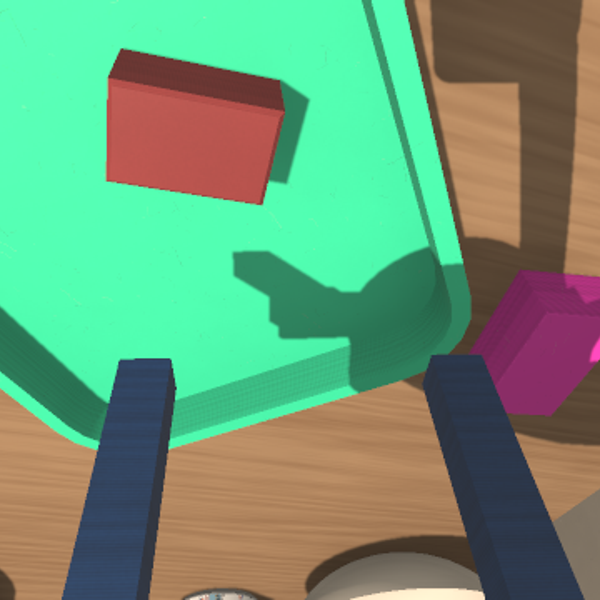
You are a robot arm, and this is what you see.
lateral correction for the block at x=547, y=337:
right
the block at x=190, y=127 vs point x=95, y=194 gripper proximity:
block at x=190, y=127
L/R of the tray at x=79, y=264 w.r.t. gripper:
left
